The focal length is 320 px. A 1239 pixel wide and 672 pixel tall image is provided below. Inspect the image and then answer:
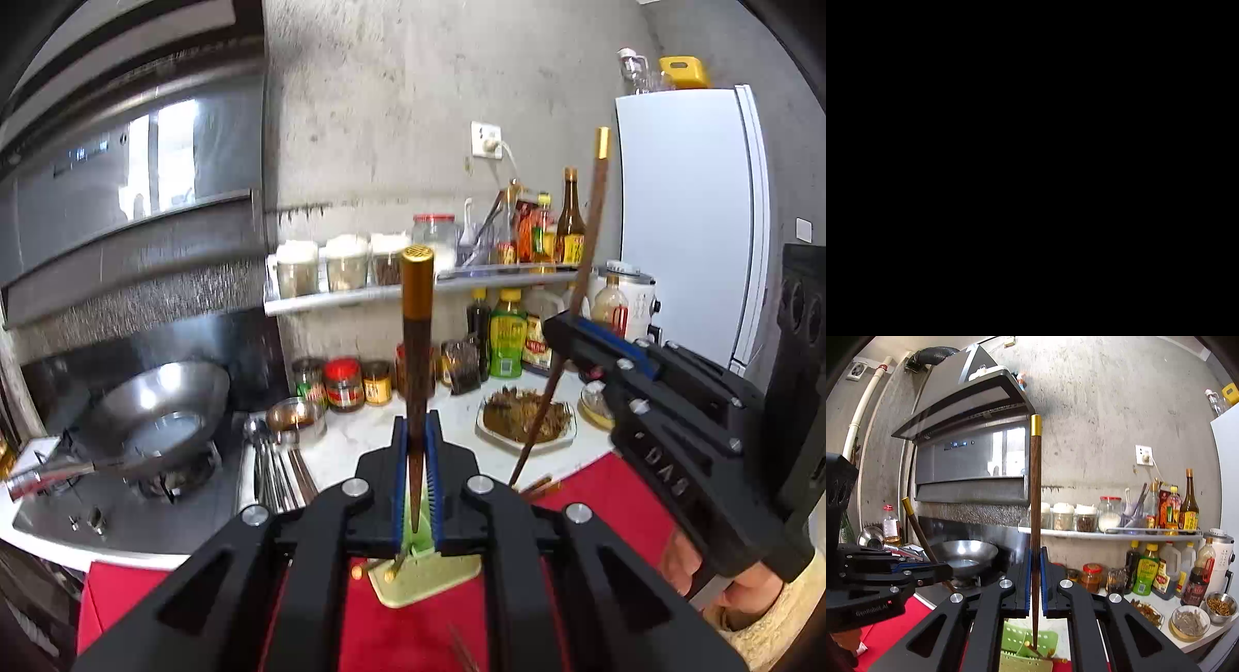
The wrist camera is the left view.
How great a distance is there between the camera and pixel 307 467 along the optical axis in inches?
21.45

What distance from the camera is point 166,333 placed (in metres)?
0.56

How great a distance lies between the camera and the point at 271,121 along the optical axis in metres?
0.49

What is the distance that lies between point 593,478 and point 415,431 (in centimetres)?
52.2

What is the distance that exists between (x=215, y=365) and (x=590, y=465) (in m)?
0.77

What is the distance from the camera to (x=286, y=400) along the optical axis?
0.72 m

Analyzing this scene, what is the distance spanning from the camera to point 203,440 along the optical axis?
17.16 inches

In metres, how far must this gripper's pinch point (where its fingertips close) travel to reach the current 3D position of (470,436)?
0.53

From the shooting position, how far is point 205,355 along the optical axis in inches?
24.26

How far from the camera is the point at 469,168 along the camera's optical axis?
666 millimetres

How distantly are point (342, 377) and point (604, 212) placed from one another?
0.95 metres

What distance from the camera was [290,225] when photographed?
59.3cm

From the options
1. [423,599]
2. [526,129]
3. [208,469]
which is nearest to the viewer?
[423,599]

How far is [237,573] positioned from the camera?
4.6 centimetres

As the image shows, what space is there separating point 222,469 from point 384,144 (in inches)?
29.38

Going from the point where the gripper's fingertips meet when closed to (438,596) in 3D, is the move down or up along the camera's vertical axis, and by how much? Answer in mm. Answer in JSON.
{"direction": "down", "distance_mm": 275}

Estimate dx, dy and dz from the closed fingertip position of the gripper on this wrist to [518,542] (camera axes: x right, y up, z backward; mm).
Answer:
(23, -8, 73)

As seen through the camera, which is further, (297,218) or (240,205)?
(297,218)

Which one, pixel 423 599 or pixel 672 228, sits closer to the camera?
pixel 423 599

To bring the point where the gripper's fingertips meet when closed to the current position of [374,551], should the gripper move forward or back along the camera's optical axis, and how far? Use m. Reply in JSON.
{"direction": "back", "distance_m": 0.065}

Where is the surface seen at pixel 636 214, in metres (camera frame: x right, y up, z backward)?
(0.748, 0.447, -0.796)

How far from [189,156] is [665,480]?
0.73 meters

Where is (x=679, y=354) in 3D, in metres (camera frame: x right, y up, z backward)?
(0.144, -0.003, -0.126)

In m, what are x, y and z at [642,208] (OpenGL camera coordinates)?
(0.754, 0.459, -0.763)

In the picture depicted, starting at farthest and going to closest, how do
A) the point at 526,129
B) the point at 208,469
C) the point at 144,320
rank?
the point at 526,129 → the point at 144,320 → the point at 208,469

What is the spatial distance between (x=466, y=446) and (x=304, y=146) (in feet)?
2.29

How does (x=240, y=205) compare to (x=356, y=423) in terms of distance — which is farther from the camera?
(x=356, y=423)
